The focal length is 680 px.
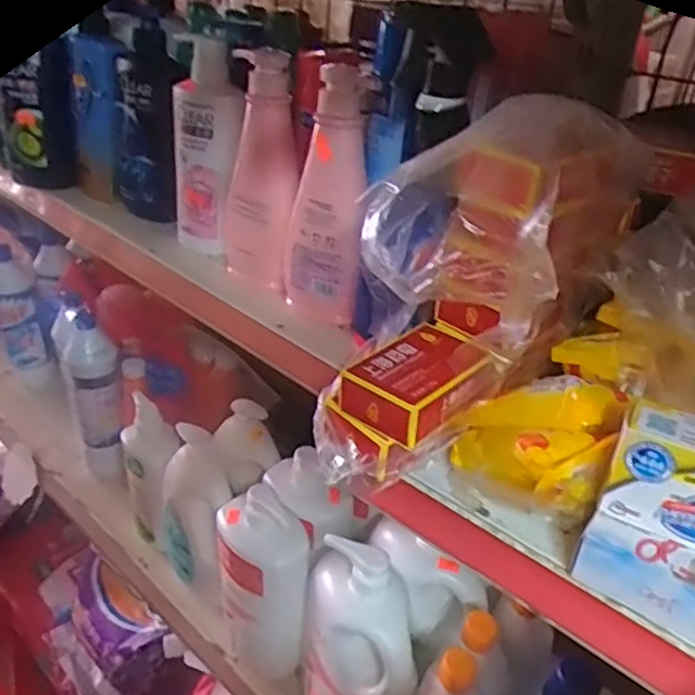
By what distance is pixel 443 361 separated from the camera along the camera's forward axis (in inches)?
17.76

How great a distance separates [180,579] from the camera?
881 millimetres

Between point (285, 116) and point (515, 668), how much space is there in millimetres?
565

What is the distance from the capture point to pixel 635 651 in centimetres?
38.1

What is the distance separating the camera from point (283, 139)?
2.005ft

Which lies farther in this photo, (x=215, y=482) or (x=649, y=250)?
(x=215, y=482)

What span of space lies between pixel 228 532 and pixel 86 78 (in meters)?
0.498

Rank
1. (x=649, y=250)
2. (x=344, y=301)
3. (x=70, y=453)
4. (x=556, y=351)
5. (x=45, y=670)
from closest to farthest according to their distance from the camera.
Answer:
(x=649, y=250)
(x=556, y=351)
(x=344, y=301)
(x=70, y=453)
(x=45, y=670)

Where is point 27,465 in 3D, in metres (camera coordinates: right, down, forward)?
(-0.526, 0.194, 1.118)

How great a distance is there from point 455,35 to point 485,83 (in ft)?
0.316

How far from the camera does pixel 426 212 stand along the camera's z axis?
410 millimetres

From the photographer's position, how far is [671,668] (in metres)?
0.374

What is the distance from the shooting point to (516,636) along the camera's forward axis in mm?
660

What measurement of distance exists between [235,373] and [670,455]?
65.6cm

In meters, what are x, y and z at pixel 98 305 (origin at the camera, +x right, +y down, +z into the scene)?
(-0.363, -0.061, 0.990)

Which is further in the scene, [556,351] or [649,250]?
[556,351]

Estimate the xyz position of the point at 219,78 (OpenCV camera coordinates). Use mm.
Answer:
(-121, -256, 647)

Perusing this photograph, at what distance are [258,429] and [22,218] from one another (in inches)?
23.52

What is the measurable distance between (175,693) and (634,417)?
40.72 inches

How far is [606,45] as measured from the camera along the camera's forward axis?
1.852ft

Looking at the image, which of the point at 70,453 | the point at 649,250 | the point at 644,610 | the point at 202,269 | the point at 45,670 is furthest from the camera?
the point at 45,670

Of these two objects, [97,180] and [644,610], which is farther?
[97,180]

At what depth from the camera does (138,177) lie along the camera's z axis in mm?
732
